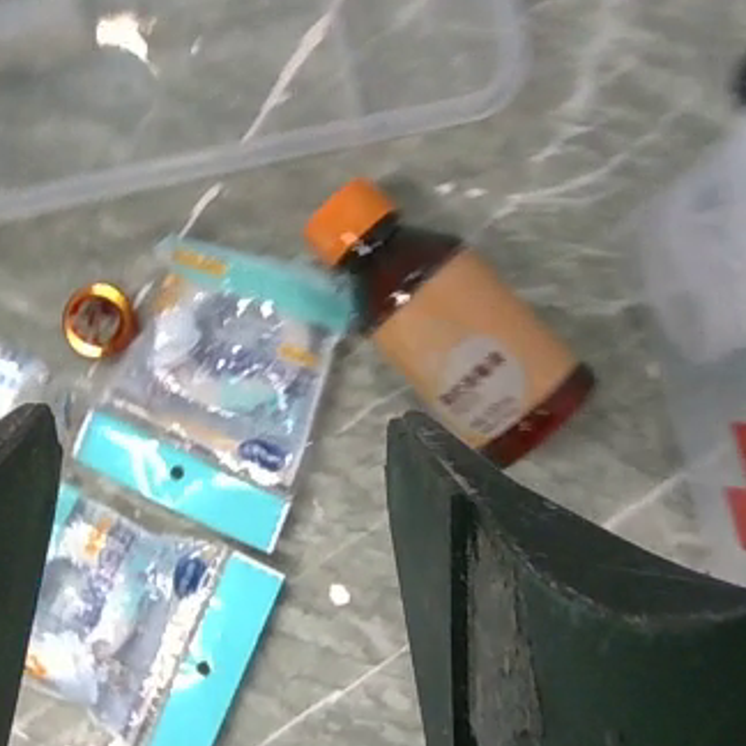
Looking through the camera, the brown medicine bottle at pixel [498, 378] is about 10 inches away.
To line up with the brown medicine bottle, the gripper must shift right.
